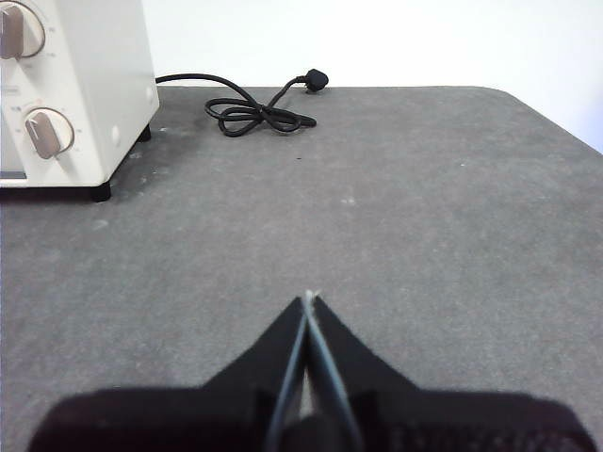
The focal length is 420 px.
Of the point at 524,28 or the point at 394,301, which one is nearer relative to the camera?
the point at 394,301

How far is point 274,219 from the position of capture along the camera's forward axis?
38.7 centimetres

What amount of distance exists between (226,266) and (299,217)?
0.302 feet

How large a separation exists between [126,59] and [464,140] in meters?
0.410

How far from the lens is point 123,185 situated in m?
0.427

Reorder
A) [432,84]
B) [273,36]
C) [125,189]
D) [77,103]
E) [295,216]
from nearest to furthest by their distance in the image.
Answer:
[77,103]
[295,216]
[125,189]
[273,36]
[432,84]

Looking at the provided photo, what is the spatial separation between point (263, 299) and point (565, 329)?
207 millimetres

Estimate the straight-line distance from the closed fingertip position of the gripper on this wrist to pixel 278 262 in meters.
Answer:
0.203

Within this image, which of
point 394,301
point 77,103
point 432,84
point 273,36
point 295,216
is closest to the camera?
point 394,301

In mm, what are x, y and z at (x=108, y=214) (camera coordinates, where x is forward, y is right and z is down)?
(383, -180, -9)

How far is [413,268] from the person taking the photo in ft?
1.098

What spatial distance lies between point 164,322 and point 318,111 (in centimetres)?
44.1

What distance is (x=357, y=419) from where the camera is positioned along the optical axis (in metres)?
0.068

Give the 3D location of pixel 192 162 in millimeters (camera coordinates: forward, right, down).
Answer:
(478, -131, -70)

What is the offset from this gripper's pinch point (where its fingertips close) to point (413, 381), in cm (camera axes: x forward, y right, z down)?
(11.6, 6.1, 6.6)

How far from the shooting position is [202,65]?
0.709m

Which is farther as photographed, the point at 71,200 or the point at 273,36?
the point at 273,36

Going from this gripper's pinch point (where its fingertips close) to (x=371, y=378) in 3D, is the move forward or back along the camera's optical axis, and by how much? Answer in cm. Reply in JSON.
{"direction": "back", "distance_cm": 5.1}

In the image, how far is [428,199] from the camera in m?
0.428

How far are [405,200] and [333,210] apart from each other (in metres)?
0.078

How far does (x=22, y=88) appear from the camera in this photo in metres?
0.315

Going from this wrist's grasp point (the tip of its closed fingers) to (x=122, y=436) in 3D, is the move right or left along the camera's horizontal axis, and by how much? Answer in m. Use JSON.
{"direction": "left", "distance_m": 0.023}

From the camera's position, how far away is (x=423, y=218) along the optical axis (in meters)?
0.397

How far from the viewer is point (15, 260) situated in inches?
12.77

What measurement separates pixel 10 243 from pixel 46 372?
14.9 centimetres

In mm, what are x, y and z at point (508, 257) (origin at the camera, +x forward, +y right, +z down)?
(352, 164, 27)

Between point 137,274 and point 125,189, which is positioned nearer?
point 137,274
